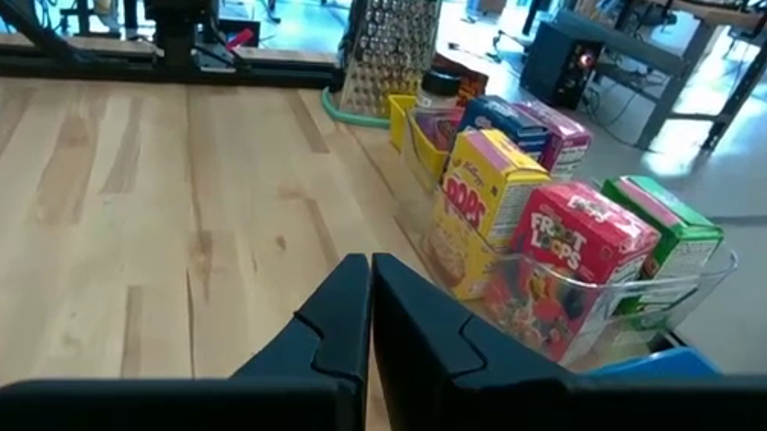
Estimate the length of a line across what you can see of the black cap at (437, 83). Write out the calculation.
True size ≈ 4.2 cm
Edge pixels: (424, 79), (458, 90)
Apparent size = sqrt((458 - 424)^2 + (90 - 79)^2) = 36 px
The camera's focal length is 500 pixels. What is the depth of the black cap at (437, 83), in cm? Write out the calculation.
Depth = focal length * true size / apparent size = 500 * 4.2 / 36 = 58.3 cm
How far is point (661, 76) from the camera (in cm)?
321.5
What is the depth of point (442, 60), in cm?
59.5
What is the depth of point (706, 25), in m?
2.672
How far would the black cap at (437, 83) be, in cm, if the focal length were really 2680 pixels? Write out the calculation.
Depth = focal length * true size / apparent size = 2680 * 4.2 / 36 = 312.7 cm
